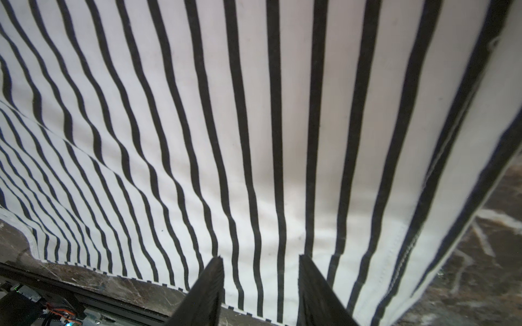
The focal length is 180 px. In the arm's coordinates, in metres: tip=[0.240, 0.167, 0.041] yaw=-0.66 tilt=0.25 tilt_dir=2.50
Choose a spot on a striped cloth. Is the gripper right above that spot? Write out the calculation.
Striped cloth: pixel (254, 131)
Where the gripper would land: (273, 218)
Error right in the picture ≈ -0.013 m
Error up in the picture ≈ 0.057 m
Picture right, in the arm's axes = (cos(yaw), sin(yaw)) = (cos(-0.66), sin(-0.66)) = (0.790, -0.613)
Picture up, in the arm's axes = (-sin(yaw), cos(yaw)) = (0.613, 0.790)
Move = error right × picture right + error up × picture up = -0.013 × (0.790, -0.613) + 0.057 × (0.613, 0.790) = (0.025, 0.053) m
Target = tip + move = (0.240, 0.167) + (0.025, 0.053) = (0.265, 0.220) m
Length of the move = √(0.025² + 0.053²) = 0.059 m
Lined up (within 0.02 m)? 0.059 ≥ 0.02, so no
